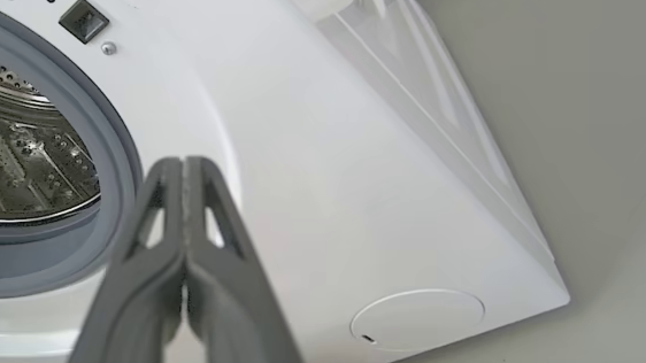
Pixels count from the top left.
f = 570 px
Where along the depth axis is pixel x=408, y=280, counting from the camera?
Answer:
19.5 in
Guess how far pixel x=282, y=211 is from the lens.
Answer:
16.2 in
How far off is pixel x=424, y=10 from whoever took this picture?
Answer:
36.5 in
